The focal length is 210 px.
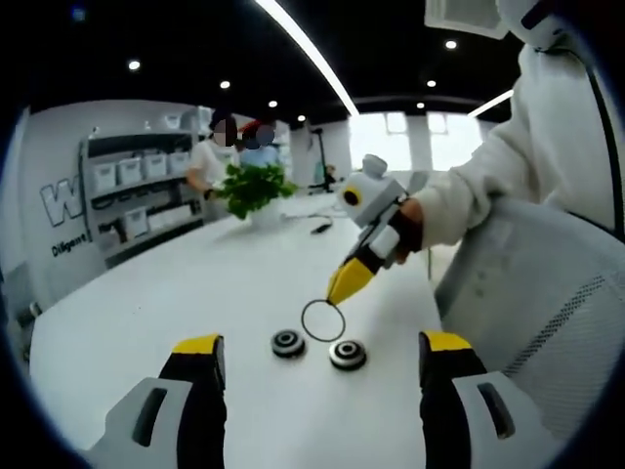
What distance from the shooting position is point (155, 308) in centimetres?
33.7

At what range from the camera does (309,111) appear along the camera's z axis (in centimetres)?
461.8

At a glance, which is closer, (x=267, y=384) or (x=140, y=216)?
(x=267, y=384)

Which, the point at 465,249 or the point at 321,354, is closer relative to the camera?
the point at 321,354

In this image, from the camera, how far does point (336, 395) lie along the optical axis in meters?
0.17

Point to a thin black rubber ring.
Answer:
(304, 320)

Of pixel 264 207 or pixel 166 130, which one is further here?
pixel 166 130

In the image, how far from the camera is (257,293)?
0.39 meters

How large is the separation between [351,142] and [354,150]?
0.884ft

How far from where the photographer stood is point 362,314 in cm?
30.1

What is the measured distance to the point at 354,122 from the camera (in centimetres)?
475.5

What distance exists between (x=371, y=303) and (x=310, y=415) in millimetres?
209

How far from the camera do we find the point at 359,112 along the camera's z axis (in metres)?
4.64

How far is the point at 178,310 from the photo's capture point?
0.34 m

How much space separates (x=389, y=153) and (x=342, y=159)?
122.3cm

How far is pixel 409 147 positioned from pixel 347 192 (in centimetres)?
529.1

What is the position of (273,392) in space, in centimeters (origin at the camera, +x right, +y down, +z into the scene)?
(-4.8, 16.7, 17.9)

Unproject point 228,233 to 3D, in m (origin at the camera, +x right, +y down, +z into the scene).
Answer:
(-0.434, -0.032, 0.937)
